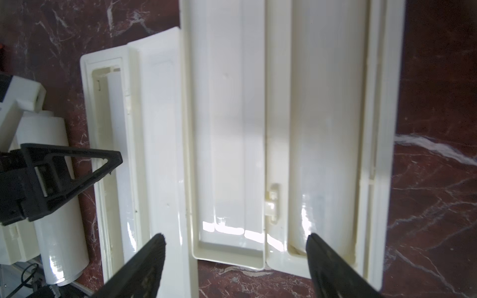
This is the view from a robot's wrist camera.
How close are the fingertips to the plastic wrap roll at (60, 231), distance-wise? Give it in inches.
about 16.9 inches
